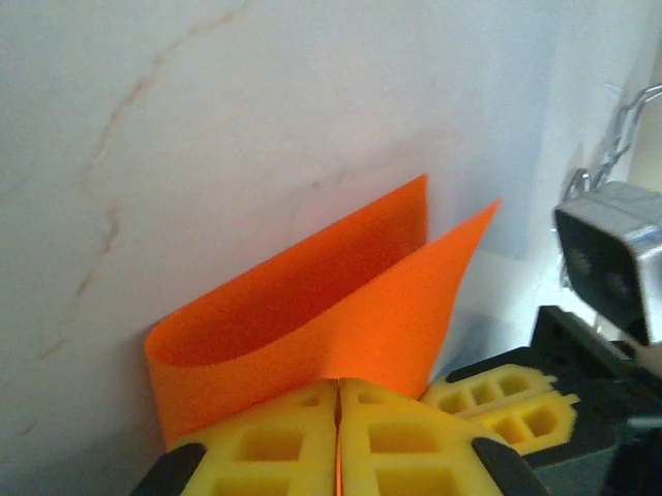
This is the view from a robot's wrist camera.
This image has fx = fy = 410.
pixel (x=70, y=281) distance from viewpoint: 58 millimeters
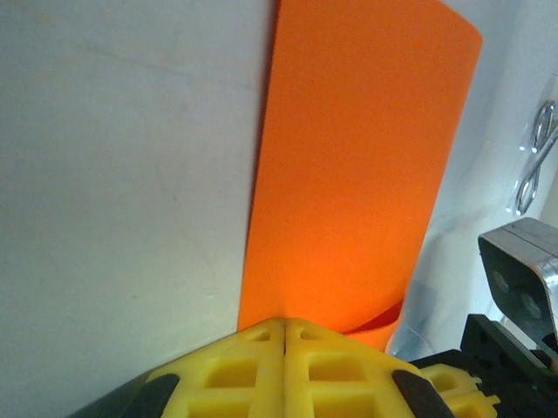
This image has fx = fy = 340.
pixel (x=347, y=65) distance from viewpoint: 79 millimeters
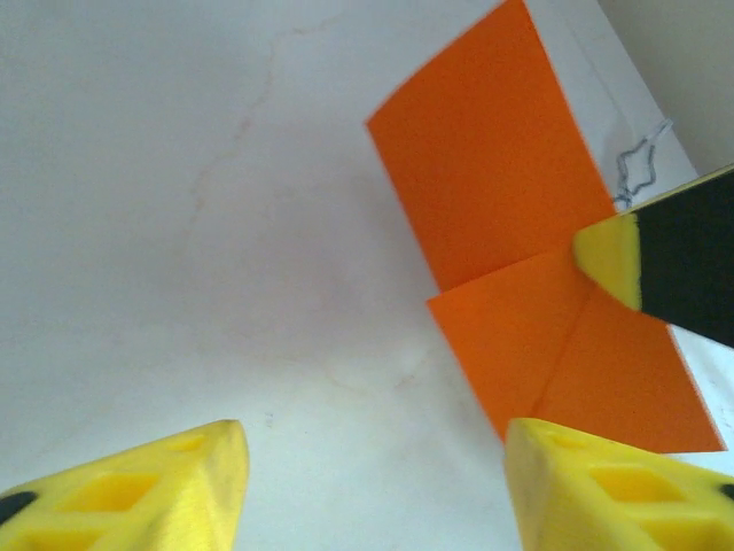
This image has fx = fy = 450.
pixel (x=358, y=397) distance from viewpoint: 246 millimeters
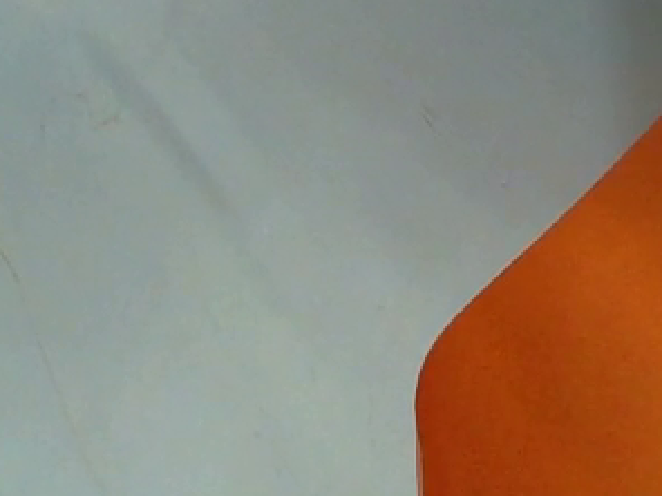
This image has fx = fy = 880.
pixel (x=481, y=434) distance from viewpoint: 137 millimeters
